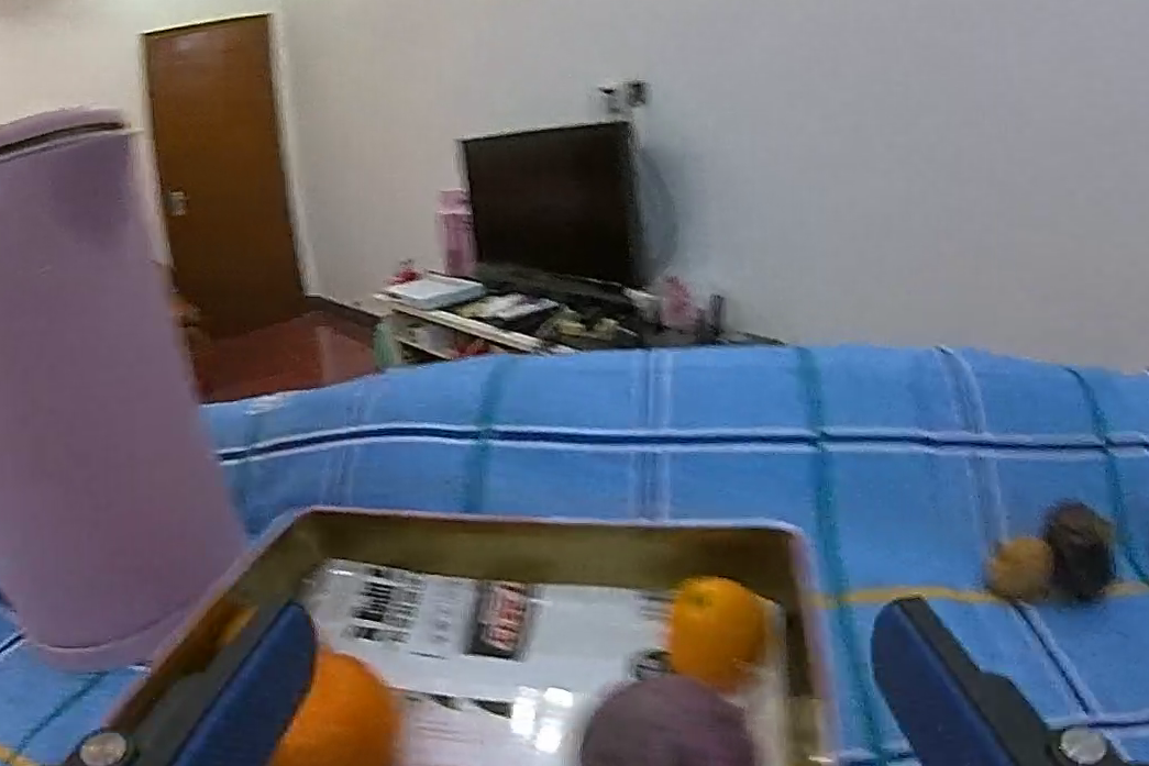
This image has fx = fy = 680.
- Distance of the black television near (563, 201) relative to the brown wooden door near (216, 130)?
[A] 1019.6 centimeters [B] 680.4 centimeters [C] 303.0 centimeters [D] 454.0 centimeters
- [C] 303.0 centimeters
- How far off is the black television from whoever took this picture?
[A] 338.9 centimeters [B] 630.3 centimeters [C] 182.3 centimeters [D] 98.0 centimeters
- [C] 182.3 centimeters
